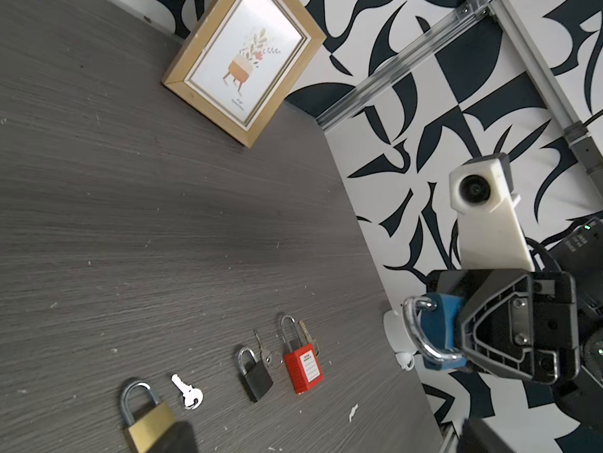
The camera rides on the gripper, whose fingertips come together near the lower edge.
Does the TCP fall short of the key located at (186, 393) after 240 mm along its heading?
no
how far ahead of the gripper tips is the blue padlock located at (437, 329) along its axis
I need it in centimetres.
I'd say 8.5 cm.
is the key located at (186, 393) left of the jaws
yes
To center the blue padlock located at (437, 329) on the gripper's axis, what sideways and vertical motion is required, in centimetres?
The gripper should go 6.1 cm right and 3.4 cm down.
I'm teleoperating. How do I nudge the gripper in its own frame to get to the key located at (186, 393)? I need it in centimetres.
The fingertips will meet the key located at (186, 393) after a gripper-frame move of 11.9 cm left, 16.5 cm down and 16.3 cm forward.
